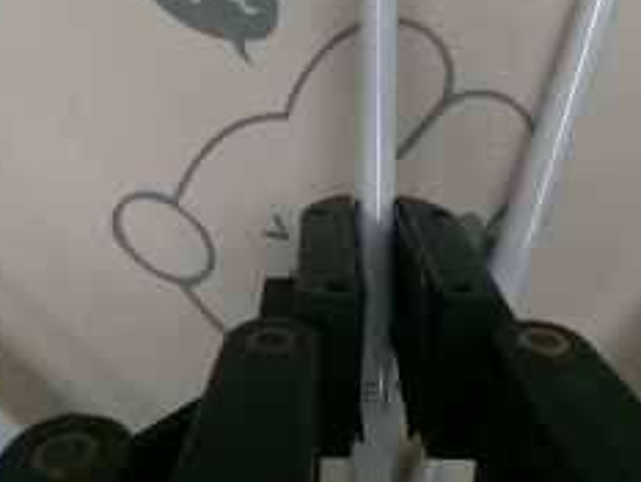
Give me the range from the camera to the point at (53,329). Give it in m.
Approximately 0.117 m.
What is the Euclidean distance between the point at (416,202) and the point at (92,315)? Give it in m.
Approximately 0.066 m.
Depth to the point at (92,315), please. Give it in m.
Approximately 0.117 m.
